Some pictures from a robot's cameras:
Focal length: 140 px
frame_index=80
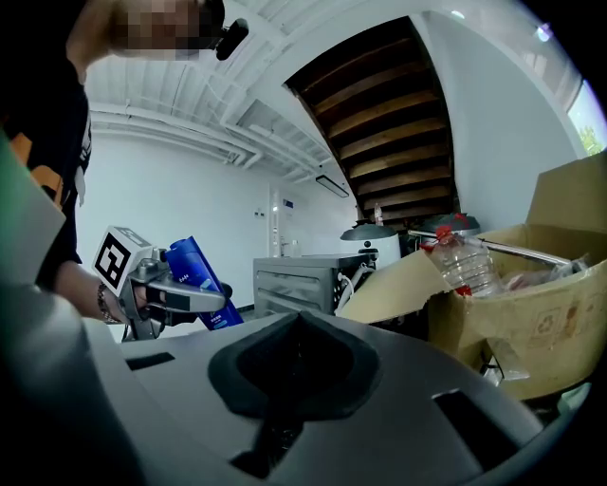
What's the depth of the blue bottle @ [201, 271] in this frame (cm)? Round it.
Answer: 17
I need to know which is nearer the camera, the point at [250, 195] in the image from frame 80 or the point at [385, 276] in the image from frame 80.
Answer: point at [385, 276] in the image from frame 80
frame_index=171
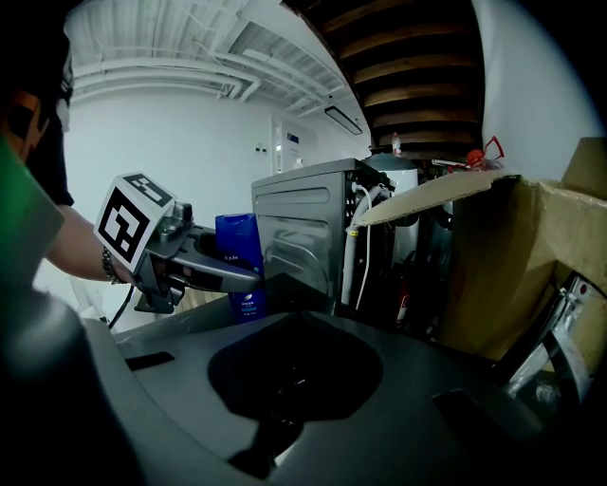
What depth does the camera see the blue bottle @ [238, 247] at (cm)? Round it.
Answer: 15
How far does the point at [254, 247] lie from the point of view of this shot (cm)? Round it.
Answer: 16
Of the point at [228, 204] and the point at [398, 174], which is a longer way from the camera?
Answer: point at [228, 204]
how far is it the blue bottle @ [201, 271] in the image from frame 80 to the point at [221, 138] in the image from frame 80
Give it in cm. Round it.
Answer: 195
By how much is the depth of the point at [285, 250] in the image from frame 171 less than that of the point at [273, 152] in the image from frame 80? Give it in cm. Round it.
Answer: 152
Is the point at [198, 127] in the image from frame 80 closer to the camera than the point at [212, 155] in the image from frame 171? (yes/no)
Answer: yes
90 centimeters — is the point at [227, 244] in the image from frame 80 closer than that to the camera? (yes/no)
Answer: no
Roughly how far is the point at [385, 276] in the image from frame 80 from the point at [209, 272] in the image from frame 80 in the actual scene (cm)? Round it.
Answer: 51
